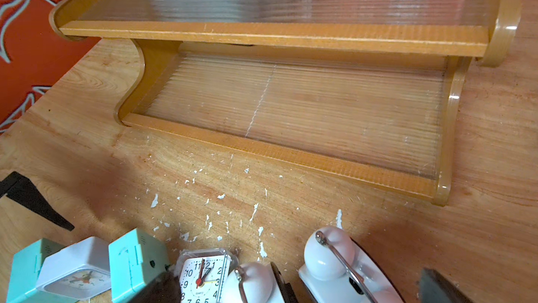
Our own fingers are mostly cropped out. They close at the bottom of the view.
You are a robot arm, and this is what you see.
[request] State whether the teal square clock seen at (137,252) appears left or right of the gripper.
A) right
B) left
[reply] B)
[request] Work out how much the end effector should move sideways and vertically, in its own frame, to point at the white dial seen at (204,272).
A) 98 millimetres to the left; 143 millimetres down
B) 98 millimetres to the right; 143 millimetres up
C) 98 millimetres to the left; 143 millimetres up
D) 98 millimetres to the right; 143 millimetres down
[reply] A)
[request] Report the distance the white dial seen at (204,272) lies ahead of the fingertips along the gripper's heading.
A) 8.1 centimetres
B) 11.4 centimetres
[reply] B)
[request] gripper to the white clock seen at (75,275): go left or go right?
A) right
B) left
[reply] B)
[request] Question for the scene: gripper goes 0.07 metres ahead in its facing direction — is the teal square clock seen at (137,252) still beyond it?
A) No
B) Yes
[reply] B)
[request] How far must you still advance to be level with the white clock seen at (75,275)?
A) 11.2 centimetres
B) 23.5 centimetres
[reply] A)
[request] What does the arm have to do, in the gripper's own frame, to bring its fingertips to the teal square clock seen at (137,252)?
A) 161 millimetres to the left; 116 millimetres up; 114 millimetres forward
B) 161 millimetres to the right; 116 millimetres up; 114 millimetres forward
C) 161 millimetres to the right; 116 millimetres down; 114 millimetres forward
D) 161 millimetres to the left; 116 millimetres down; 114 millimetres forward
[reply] D)
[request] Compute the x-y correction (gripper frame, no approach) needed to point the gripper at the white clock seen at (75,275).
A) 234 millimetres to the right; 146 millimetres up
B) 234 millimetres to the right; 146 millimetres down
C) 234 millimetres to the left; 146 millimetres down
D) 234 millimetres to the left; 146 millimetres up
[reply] C)
